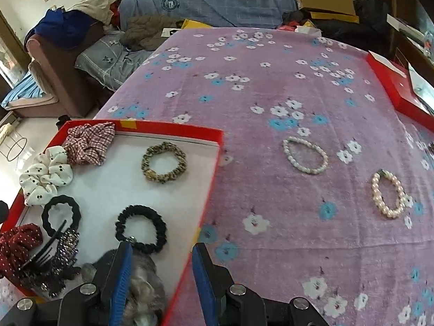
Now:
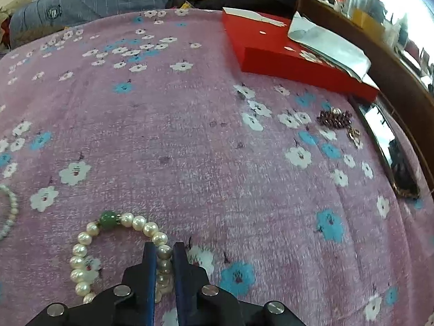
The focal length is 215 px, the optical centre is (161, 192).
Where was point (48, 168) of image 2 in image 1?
[338, 139]
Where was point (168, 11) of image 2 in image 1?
[330, 39]
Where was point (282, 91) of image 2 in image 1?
[414, 128]
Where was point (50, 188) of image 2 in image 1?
[346, 151]
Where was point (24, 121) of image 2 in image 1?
[291, 99]
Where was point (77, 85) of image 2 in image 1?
[318, 88]
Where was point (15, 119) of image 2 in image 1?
[277, 94]
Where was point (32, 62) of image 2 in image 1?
[239, 48]
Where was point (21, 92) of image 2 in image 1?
[259, 73]
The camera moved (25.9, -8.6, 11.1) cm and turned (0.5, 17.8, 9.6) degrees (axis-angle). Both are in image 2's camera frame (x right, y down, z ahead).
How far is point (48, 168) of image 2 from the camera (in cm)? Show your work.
In image 1: (338, 139)
Lens distortion: too large to triangulate
Estimated depth ≈ 17.5 cm
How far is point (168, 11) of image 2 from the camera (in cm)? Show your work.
In image 1: (330, 39)
Lens distortion: too large to triangulate
Estimated depth ≈ 33.4 cm
